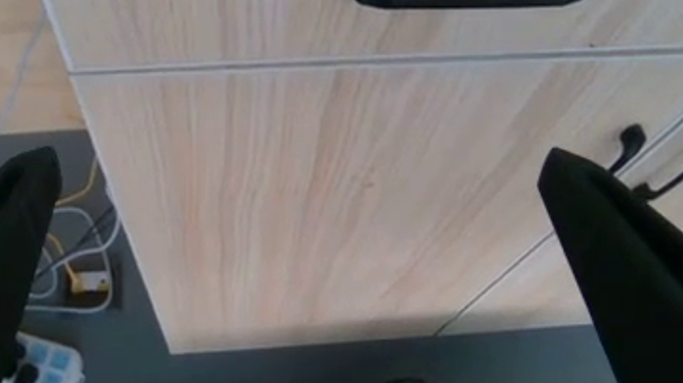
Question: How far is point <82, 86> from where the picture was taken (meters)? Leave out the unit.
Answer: 0.362

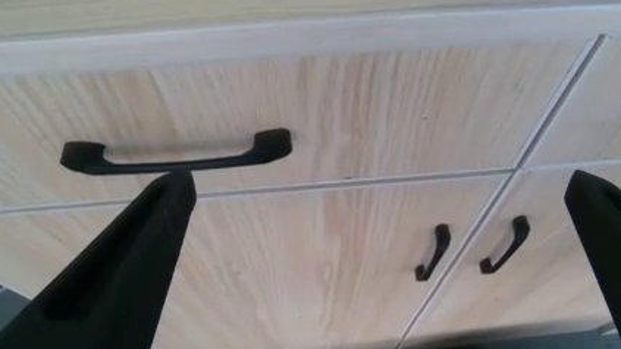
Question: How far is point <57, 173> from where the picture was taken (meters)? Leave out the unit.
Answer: 0.309

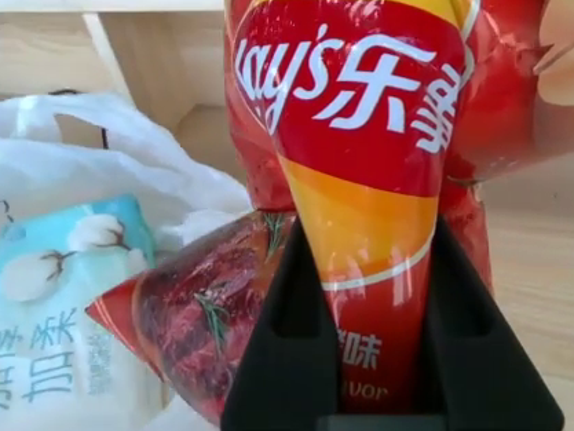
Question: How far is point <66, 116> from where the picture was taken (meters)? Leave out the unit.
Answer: 0.387

